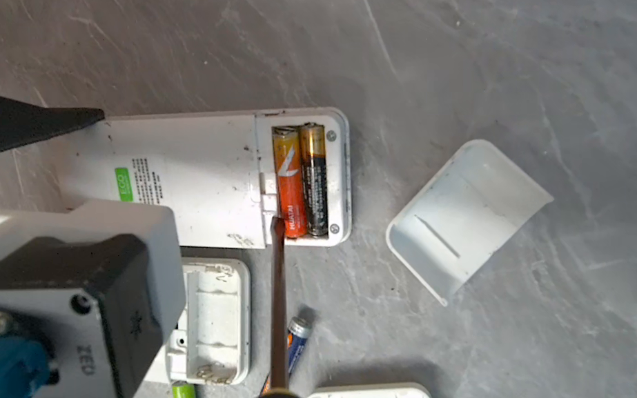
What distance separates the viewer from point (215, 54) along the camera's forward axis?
0.729 feet

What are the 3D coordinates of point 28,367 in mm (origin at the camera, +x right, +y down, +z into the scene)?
(-55, 30, 82)

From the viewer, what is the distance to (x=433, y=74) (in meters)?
0.20

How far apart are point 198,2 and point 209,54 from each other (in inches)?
0.99

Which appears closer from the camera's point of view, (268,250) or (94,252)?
(94,252)

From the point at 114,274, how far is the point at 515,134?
0.536 ft

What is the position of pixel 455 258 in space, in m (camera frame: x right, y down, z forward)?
(0.055, 0.023, 0.196)

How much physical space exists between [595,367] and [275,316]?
0.13 metres

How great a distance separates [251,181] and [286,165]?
0.056 ft

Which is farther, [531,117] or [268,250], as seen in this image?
[268,250]

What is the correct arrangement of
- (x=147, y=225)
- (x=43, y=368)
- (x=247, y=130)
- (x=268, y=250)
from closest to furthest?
(x=43, y=368) < (x=147, y=225) < (x=247, y=130) < (x=268, y=250)

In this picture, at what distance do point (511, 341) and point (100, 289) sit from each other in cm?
16.4

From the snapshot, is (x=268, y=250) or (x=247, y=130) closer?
(x=247, y=130)

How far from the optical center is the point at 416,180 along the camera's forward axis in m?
0.20

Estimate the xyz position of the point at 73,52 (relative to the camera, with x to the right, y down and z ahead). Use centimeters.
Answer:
(-13.2, -7.4, 23.9)

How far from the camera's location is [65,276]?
8.6 cm

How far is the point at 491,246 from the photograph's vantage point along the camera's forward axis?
194mm

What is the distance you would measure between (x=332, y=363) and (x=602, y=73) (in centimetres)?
15.4

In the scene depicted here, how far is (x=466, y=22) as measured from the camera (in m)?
0.20

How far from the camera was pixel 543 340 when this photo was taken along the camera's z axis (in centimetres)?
19.1

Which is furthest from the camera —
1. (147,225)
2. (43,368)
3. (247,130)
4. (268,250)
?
(268,250)

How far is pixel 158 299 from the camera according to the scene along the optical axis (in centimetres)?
11.0

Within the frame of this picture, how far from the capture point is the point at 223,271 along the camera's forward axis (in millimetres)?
207
